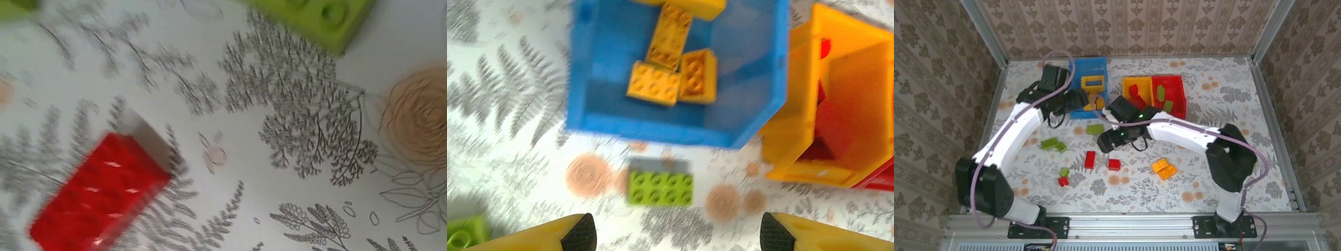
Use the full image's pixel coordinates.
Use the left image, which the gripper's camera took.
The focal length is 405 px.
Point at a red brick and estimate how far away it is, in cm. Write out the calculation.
Position in the image: (99, 202)
Opposite edges: (67, 179), (123, 229)
Apparent span = sqrt((123 - 67)^2 + (229 - 179)^2) = 75 px
Actual span: about 3.3 cm
Depth = focal length * actual span / apparent span = 405 * 3.3 / 75 = 17.8 cm
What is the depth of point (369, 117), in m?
0.165
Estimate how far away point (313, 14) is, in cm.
15.1
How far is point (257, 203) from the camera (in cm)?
17.7
